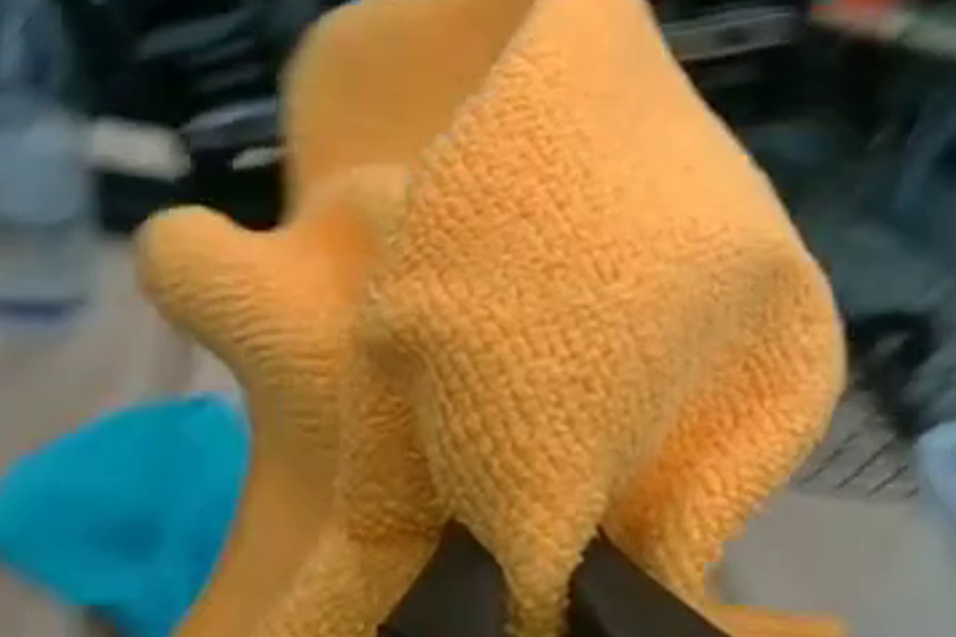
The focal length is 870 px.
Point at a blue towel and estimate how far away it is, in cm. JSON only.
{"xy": [111, 507], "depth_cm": 40.8}
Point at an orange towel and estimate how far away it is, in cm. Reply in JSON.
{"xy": [520, 330], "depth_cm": 9.5}
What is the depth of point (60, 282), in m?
0.520
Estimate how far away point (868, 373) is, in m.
0.724
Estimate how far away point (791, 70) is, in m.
0.241
